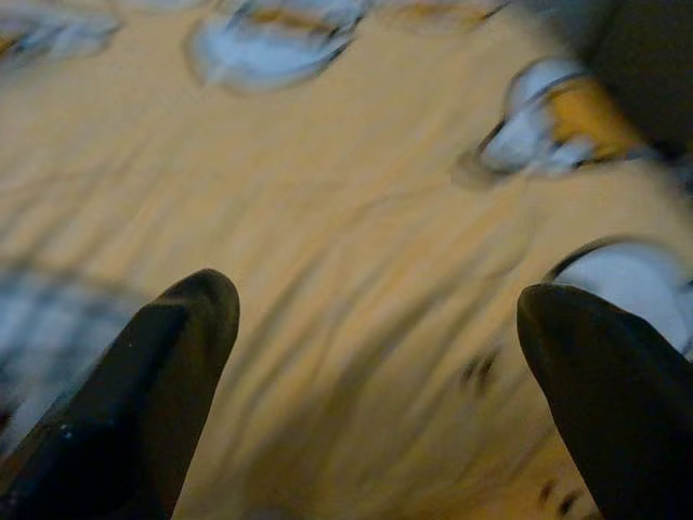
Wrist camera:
Prompt: depth from camera for the point at (535, 320)
Response: roughly 0.098 metres

Prompt: i need the depth for the point at (623, 179)
Response: roughly 0.309 metres

Prompt: the depth at the point at (603, 317)?
Response: roughly 0.078 metres

